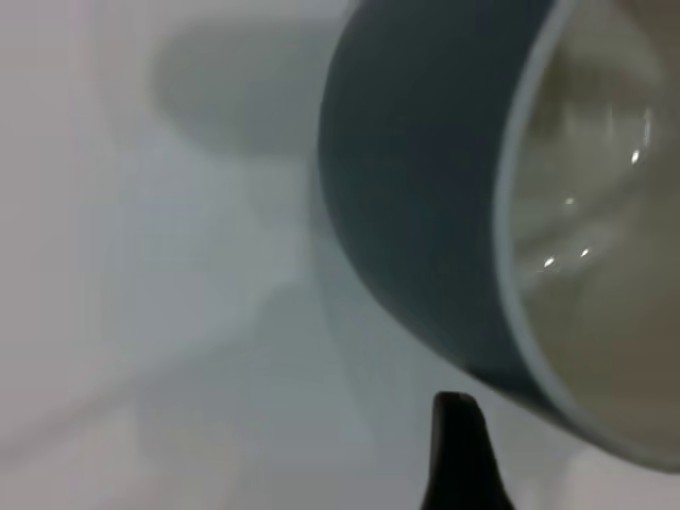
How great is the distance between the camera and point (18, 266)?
153mm

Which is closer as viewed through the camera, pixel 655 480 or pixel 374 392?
pixel 374 392

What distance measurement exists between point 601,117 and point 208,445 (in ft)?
0.45

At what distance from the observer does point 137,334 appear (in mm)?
162

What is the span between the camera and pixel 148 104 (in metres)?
0.15

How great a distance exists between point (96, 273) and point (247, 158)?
0.05m

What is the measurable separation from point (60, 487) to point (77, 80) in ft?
0.34

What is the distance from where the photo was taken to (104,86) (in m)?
0.15

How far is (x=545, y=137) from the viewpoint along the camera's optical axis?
171 mm

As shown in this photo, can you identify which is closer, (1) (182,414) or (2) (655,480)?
(1) (182,414)

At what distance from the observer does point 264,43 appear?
15.1 centimetres

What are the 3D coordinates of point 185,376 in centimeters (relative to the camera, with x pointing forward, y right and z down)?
(16.7, -3.8, 3.0)

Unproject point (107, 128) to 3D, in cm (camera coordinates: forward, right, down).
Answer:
(14.9, -5.2, -3.0)

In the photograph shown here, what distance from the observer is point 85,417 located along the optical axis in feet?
0.54

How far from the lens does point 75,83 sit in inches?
5.74

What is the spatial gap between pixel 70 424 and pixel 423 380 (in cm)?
9.3

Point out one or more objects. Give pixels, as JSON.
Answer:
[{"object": "cup", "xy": [425, 213]}]

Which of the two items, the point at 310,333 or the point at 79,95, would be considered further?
the point at 310,333
